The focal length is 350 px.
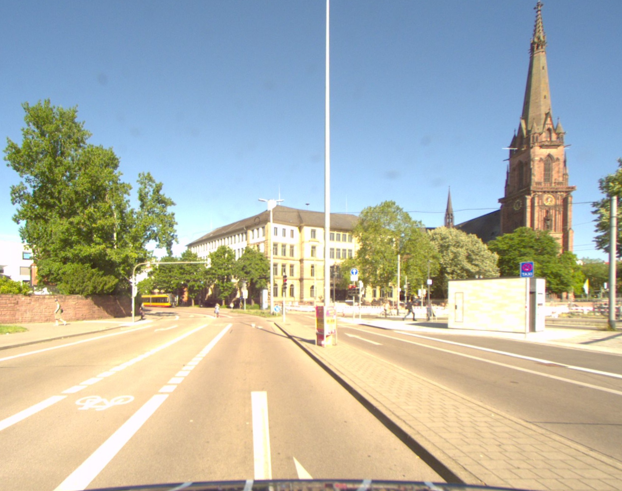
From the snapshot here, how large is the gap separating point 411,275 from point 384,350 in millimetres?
54577

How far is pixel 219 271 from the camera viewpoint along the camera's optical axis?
3018 inches

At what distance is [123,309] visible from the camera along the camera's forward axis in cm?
3384

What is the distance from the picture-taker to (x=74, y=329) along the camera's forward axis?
759 inches

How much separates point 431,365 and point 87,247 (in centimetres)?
2987

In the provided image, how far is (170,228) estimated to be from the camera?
3363cm

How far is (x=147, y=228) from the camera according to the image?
33.3 metres

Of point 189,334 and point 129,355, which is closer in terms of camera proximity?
point 129,355

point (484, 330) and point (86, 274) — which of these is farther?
point (86, 274)

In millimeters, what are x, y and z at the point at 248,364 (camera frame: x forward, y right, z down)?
(8920, -1696, 3188)

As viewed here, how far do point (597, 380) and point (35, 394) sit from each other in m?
11.9

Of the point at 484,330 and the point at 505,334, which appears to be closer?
the point at 505,334

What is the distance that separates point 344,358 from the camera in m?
9.16

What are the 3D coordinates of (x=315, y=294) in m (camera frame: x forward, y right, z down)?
(68.39, 0.39, 9.63)

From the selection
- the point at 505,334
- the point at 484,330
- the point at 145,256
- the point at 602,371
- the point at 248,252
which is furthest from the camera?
the point at 248,252

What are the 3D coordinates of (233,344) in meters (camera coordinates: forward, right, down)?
(13.14, -3.13, 3.92)

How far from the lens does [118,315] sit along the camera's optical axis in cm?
3267

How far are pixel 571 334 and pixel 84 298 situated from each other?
112 ft

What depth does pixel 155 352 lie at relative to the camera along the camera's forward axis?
1096 centimetres

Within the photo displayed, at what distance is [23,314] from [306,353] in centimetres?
2446

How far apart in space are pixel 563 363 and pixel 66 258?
3992 cm

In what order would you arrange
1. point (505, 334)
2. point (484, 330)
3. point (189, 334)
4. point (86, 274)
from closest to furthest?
point (189, 334) < point (505, 334) < point (484, 330) < point (86, 274)

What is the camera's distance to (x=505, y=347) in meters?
13.9
